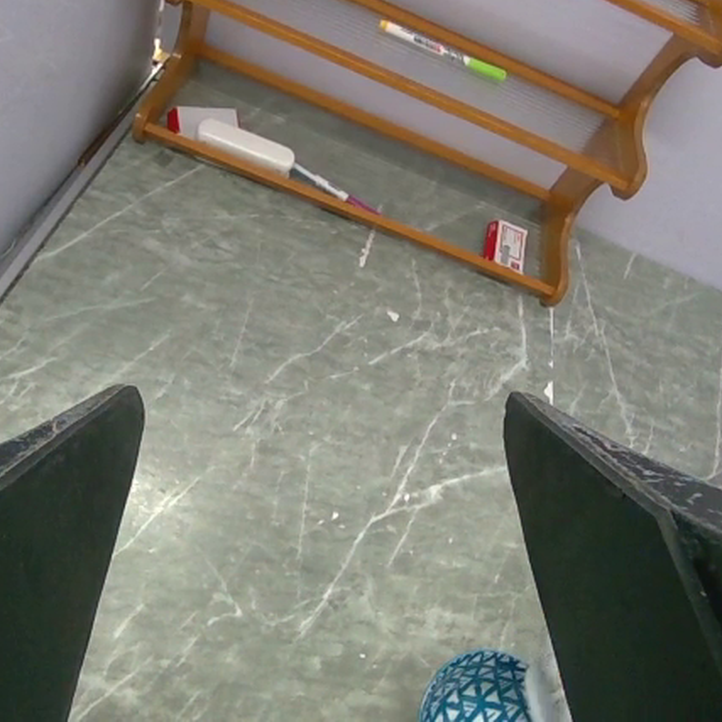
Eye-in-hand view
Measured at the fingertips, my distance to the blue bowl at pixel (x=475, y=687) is 34.1cm.
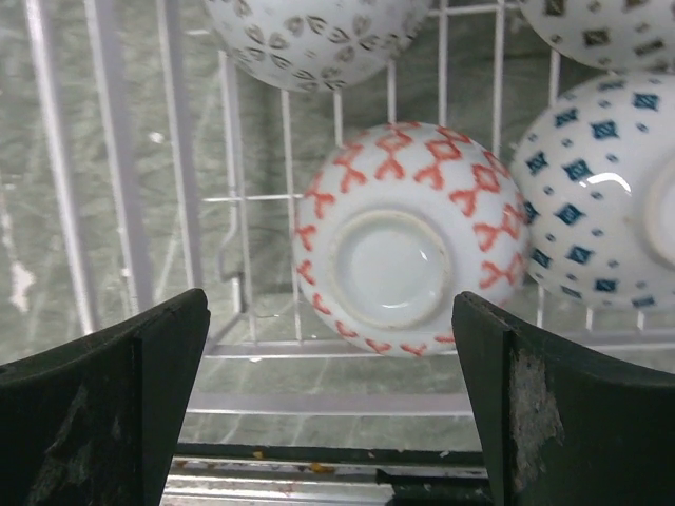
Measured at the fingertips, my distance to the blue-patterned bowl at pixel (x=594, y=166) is 11.7cm.
